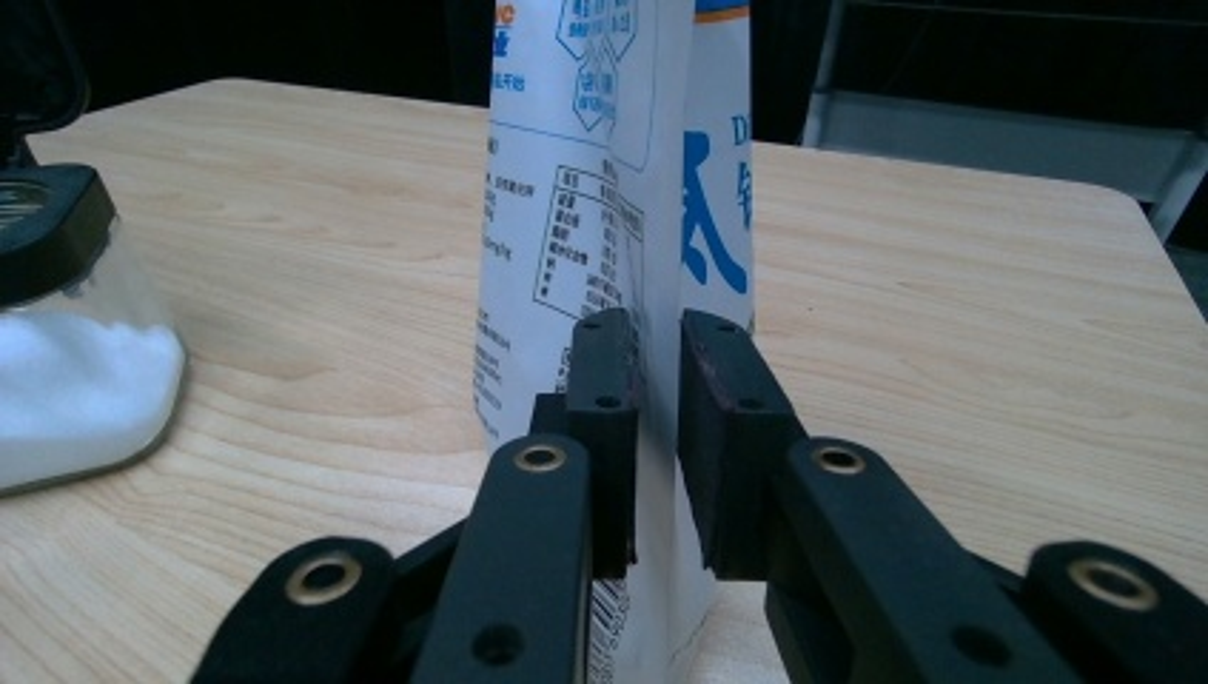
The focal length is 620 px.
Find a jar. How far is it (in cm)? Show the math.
Pixel: (89, 343)
Endpoints: (92, 169), (92, 471)
Apparent span = 471 - 169 = 302 px
Actual span ≈ 9.8 cm
Distance from the camera = focal length * actual span / apparent span = 620 * 9.8 / 302 = 20.1 cm
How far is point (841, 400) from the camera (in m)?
0.227
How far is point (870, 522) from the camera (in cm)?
6.1
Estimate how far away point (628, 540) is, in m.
0.081
